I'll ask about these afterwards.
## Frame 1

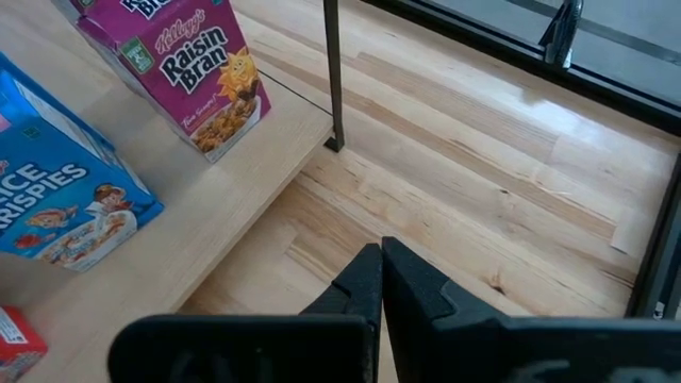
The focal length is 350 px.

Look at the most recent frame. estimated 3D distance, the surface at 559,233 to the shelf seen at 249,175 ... 27.2 cm.
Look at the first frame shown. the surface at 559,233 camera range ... 30.2 cm.
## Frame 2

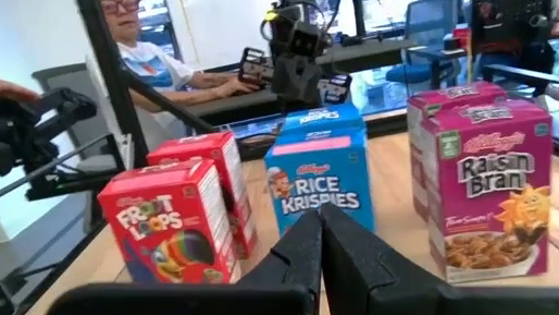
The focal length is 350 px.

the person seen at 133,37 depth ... 130.5 cm.
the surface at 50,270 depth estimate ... 49.3 cm.
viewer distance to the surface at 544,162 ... 22.9 cm.
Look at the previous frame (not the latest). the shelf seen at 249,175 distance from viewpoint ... 28.3 cm.
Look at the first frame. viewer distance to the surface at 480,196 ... 31.9 cm.
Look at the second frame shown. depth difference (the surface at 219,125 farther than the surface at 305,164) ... 85.4 cm.
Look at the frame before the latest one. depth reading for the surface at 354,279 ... 7.5 cm.
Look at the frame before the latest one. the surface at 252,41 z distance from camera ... 40.6 cm.
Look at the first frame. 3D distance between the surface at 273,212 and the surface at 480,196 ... 19.1 cm.
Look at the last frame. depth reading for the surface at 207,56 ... 305.2 cm.
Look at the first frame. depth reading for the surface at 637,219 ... 30.5 cm.
